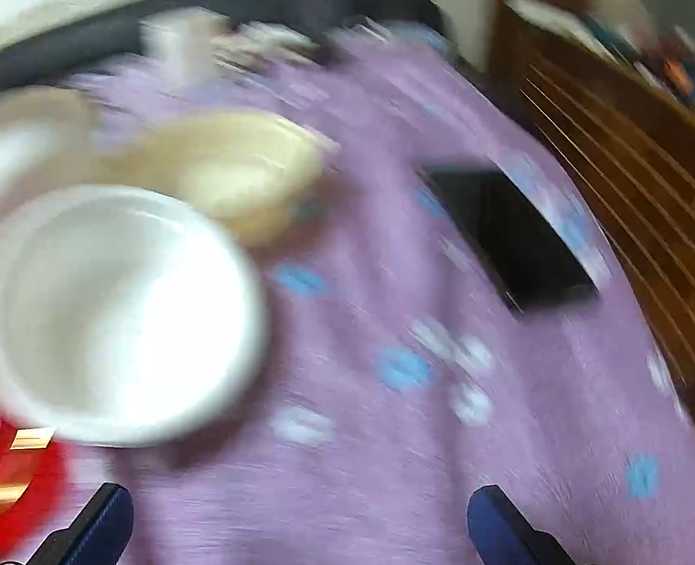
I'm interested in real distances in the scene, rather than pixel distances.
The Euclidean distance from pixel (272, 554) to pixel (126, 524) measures 79mm.
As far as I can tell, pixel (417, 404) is 195mm from the camera.
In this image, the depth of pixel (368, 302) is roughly 242mm.
